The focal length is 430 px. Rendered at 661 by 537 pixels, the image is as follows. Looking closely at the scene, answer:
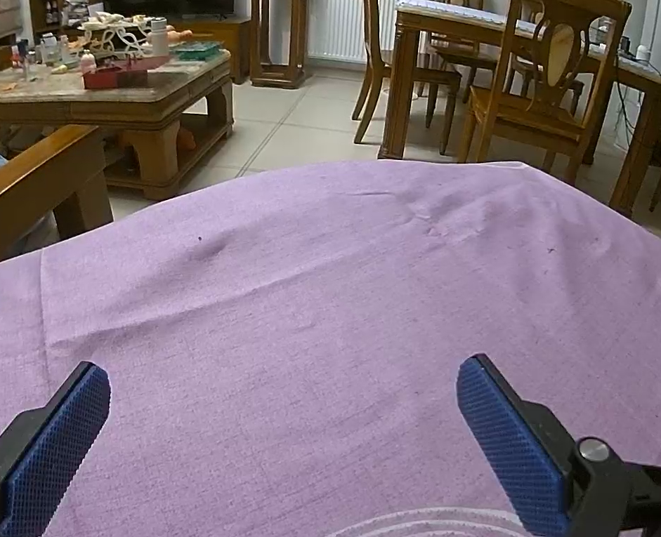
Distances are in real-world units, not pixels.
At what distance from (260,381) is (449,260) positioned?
0.488 feet

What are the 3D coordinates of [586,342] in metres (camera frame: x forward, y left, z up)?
(0.233, -0.158, -0.047)

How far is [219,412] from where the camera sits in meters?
0.187

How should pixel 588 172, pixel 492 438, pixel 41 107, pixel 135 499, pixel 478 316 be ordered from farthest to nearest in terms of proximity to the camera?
1. pixel 588 172
2. pixel 41 107
3. pixel 478 316
4. pixel 135 499
5. pixel 492 438

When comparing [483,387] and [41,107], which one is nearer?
[483,387]

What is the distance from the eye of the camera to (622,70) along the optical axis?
147.1 centimetres

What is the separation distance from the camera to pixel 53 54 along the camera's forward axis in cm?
187.9

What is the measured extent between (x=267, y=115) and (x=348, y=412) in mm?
2570

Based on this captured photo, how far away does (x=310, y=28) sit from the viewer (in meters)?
3.185

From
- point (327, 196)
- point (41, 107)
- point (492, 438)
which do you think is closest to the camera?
point (492, 438)

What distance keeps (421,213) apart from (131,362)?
222 millimetres

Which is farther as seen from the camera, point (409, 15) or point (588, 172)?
point (588, 172)

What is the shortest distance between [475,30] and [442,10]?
260mm

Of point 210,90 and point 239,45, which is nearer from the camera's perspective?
point 210,90

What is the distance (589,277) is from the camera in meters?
0.280

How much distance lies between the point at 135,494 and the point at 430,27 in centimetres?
188.3

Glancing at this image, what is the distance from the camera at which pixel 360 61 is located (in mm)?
3308

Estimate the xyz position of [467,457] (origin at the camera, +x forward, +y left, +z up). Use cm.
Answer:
(17.7, -6.3, -8.5)

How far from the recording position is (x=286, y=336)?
0.734 ft

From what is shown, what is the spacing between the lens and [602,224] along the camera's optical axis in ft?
1.106

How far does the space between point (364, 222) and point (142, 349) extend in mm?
168

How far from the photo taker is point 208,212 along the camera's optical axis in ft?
0.957

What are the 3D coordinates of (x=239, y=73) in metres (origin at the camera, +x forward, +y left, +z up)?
(3.036, 0.670, 1.490)
